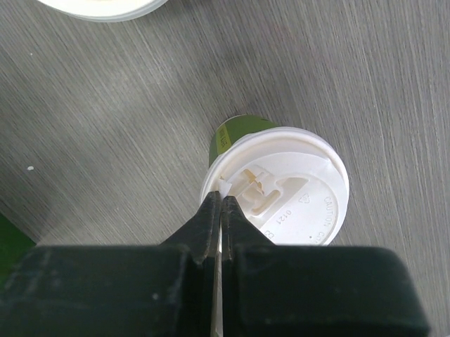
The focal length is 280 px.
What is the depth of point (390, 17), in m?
0.231
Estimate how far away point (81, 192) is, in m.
0.255
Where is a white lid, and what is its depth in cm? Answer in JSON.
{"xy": [285, 175], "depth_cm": 14.1}
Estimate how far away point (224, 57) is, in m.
0.226
